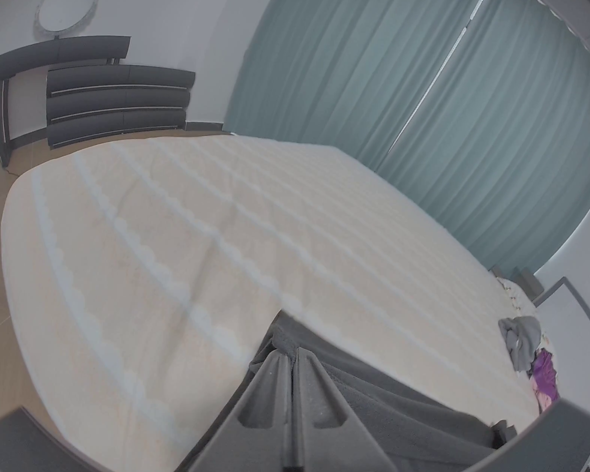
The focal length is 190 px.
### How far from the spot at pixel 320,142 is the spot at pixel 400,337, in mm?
1646 millimetres or so.

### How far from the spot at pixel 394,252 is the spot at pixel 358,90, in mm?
1474 millimetres or so.

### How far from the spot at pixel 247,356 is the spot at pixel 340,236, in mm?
260 millimetres or so.

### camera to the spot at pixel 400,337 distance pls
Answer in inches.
8.8 inches, roughly.

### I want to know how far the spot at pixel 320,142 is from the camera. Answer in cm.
It's roughly 157.6 centimetres from the lens.

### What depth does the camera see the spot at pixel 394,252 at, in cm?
Looks like 40.3 centimetres.

